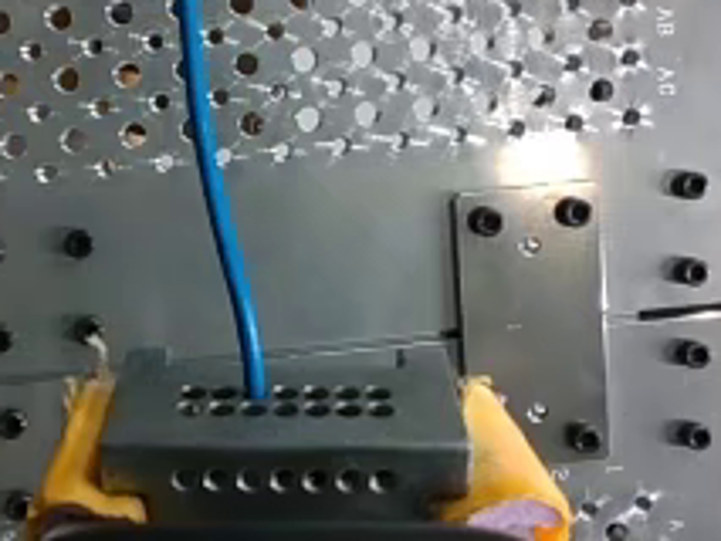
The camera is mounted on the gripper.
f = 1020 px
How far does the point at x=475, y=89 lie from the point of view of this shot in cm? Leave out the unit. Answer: 35.3
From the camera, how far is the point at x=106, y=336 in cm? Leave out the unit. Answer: 34.6
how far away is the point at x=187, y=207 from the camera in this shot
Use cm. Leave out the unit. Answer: 34.4
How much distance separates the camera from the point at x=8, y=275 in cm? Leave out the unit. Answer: 33.8
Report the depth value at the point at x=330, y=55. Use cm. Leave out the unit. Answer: 34.4
